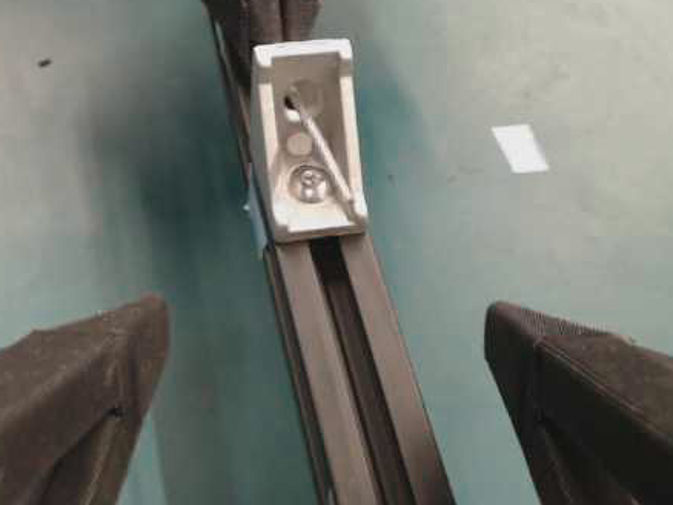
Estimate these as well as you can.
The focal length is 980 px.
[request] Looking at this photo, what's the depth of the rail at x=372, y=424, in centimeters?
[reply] 17.1
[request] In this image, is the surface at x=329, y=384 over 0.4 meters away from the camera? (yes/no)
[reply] no
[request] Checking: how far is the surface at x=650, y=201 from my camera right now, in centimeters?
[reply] 26.1
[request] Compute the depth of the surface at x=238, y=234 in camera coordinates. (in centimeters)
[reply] 24.1
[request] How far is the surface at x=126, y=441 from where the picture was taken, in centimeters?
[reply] 14.7
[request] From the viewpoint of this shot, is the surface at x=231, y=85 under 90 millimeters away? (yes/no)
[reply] no
